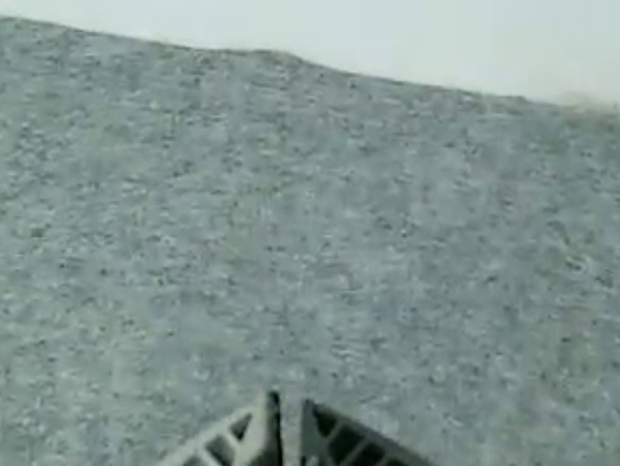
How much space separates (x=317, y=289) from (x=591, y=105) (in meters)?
0.152

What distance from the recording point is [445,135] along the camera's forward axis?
0.350 metres

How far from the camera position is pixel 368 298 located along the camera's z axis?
0.296 metres

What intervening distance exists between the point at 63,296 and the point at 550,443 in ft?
0.481

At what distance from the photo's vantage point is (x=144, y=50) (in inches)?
14.47

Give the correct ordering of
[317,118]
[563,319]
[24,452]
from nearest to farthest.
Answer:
[24,452] < [563,319] < [317,118]

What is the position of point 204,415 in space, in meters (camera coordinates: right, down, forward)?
(-0.029, 0.050, 0.265)

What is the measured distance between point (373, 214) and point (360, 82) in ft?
0.226

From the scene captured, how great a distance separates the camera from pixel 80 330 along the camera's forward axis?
28.1cm

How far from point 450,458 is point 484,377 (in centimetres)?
3.0

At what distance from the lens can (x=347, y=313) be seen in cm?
29.2

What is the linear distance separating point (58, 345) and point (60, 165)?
7.1 centimetres

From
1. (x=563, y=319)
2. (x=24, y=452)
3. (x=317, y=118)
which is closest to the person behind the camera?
(x=24, y=452)

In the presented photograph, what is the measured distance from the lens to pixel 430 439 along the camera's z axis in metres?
0.262

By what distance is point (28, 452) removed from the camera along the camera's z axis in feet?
0.837

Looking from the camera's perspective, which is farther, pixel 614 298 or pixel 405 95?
pixel 405 95

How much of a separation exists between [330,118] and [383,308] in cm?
8.8

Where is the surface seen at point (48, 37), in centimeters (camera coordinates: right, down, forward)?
(-9.5, -7.1, 36.5)

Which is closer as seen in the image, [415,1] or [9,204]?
[9,204]

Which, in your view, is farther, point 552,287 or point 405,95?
point 405,95

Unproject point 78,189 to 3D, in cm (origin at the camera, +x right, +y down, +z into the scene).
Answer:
(-7.4, -1.4, 31.7)

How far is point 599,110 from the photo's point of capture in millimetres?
373

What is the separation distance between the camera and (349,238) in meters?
0.313
